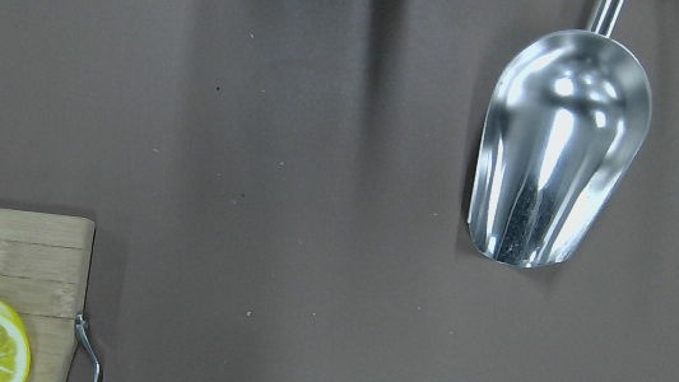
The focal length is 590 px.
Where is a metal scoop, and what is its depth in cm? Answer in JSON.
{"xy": [567, 121], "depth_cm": 37.9}
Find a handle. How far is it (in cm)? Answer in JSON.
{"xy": [607, 10], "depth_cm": 36.7}
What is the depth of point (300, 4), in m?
0.411
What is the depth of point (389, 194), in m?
0.399
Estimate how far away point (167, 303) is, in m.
0.392
